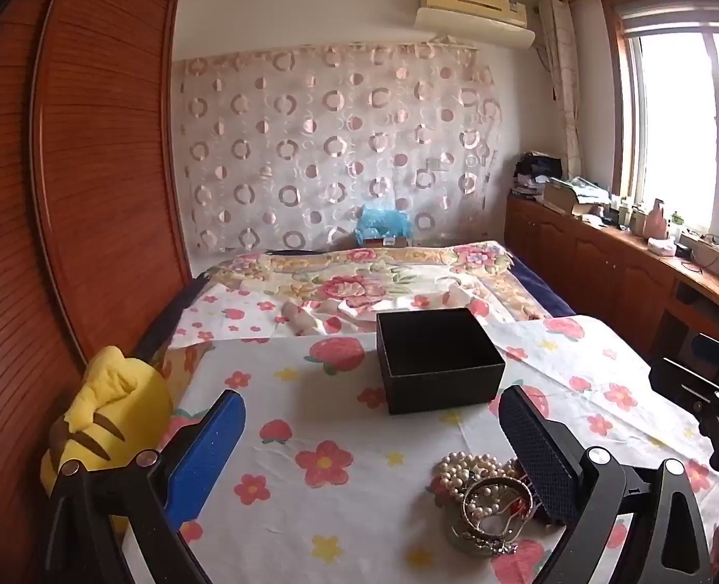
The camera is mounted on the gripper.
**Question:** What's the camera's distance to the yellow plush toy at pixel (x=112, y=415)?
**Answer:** 0.40 metres

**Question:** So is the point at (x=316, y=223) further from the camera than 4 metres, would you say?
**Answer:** No

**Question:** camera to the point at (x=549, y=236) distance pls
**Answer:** 1.72 metres

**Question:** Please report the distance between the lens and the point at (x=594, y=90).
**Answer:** 1.35 metres

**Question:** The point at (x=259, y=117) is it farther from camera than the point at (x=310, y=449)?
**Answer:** Yes

